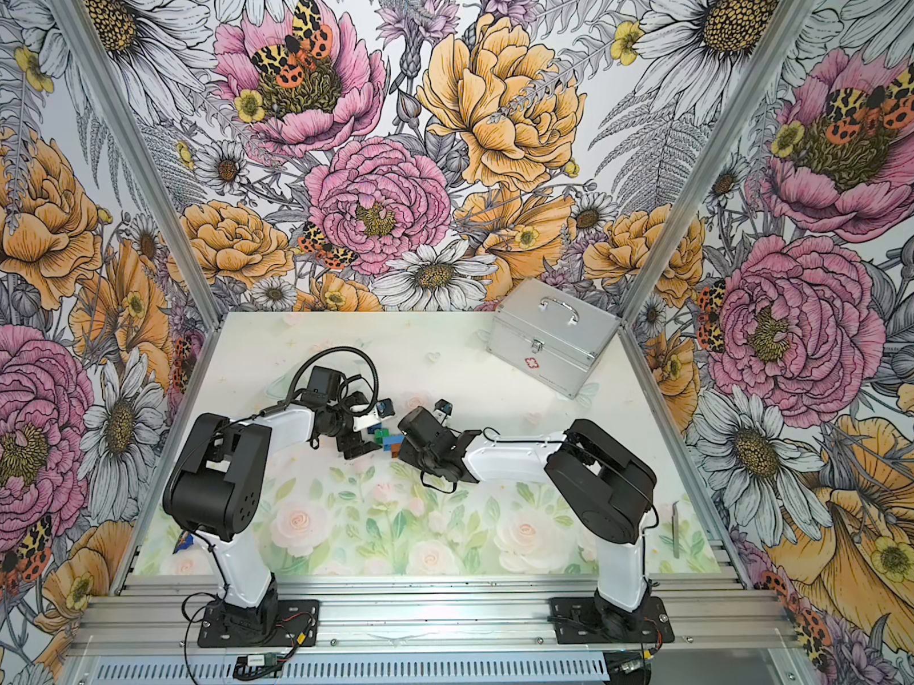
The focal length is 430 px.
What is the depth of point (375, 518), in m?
0.876
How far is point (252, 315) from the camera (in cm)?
125.3
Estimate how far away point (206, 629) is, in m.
0.745
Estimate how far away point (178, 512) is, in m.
0.500
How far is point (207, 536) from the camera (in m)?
0.523
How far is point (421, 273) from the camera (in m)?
1.167
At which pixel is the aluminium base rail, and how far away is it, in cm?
(98, 610), 79.7 cm
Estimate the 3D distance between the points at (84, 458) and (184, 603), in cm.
31.2
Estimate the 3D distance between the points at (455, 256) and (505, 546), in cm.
69.3
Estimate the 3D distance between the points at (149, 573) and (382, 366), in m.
0.650
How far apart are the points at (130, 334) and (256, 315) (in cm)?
39.4
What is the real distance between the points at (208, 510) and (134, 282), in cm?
63.3
